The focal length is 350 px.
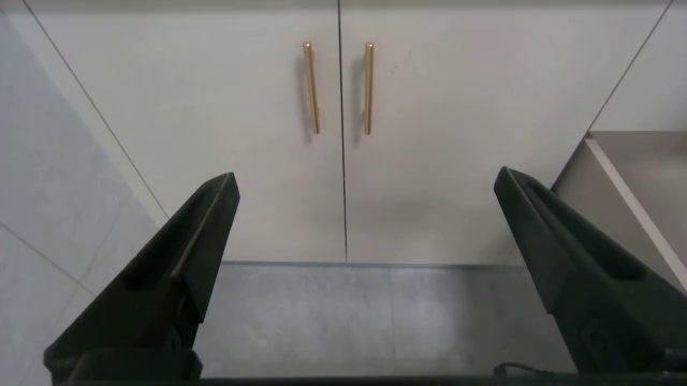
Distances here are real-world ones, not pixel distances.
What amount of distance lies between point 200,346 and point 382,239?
19.80 inches

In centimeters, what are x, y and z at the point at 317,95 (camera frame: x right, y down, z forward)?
(-3.5, -14.4, 50.6)

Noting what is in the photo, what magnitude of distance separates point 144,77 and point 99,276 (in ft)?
1.17

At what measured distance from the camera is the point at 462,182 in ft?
2.14

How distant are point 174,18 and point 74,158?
29.0 centimetres

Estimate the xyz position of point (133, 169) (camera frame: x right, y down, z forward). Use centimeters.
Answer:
(-37.6, -4.6, 62.9)

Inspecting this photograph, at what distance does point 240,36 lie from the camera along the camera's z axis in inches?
17.35

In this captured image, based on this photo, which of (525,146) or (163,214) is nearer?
(525,146)

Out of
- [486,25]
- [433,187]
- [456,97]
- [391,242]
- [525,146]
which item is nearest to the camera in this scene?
[486,25]

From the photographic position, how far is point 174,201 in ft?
2.28

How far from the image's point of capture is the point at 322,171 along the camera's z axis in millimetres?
631

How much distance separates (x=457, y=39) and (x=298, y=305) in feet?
2.35

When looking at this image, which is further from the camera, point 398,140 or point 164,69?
point 398,140

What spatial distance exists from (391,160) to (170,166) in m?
0.39

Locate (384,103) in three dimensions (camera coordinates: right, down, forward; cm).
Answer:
(6.4, -13.6, 51.6)

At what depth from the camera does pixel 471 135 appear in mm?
563

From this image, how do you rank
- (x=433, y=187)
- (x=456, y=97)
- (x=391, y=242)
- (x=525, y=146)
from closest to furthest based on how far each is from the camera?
(x=456, y=97), (x=525, y=146), (x=433, y=187), (x=391, y=242)

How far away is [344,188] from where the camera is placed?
2.180ft

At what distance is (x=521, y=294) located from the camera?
3.063ft

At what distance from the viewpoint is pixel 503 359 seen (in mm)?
826

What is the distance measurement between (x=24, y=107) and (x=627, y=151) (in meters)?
0.92

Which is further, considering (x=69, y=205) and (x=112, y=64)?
(x=69, y=205)

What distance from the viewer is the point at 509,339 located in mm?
858
